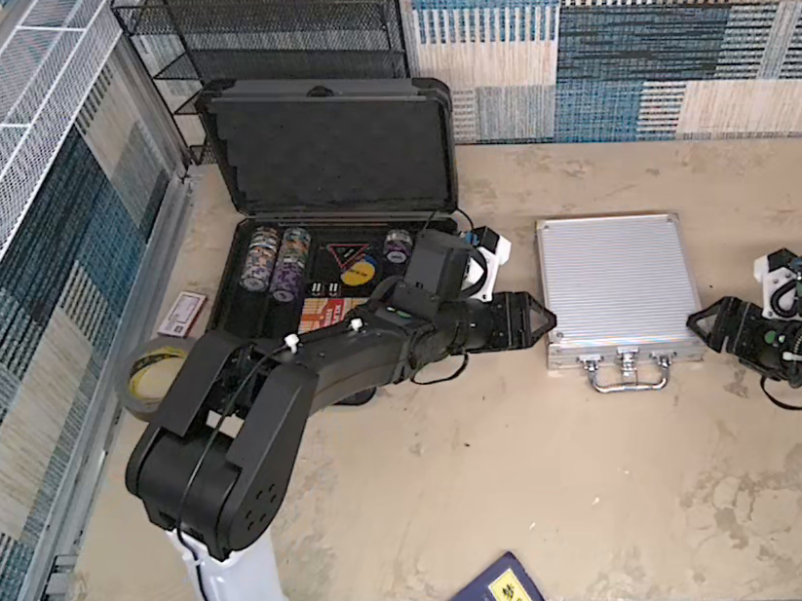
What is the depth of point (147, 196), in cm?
118.2
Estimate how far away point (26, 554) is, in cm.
87.2
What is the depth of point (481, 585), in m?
0.81
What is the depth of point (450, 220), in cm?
107.2
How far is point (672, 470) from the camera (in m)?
0.89
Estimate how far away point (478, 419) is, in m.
0.94
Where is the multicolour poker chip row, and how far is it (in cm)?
(275, 256), 105.3 cm
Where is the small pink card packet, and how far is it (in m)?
(184, 310), 1.032 m
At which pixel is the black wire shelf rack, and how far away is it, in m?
(193, 20), 1.076 m
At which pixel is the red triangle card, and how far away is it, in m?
(345, 253), 1.075 m
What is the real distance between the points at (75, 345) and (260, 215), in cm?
28.9
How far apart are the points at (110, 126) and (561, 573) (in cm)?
86.3
